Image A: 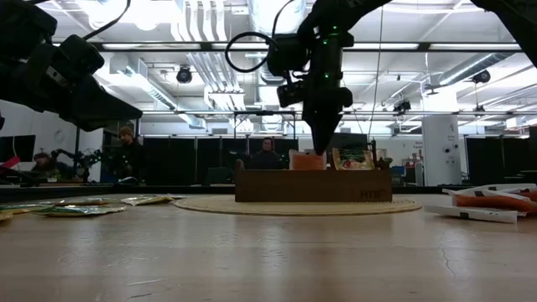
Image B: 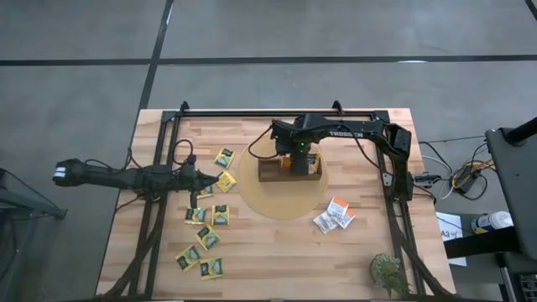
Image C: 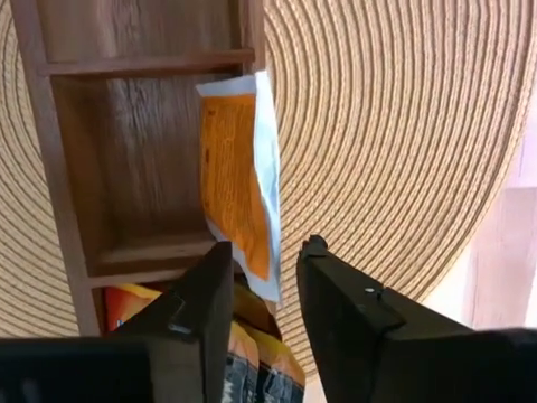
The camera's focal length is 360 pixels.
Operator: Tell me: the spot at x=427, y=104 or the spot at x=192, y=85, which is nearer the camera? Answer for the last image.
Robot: The spot at x=192, y=85
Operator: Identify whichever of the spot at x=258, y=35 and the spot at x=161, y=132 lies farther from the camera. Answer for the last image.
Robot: The spot at x=161, y=132
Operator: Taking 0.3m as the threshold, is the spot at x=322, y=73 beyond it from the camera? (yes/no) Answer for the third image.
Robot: No
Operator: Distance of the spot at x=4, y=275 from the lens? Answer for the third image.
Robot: 0.184m
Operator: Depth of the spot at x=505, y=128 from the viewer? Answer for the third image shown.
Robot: 0.208m
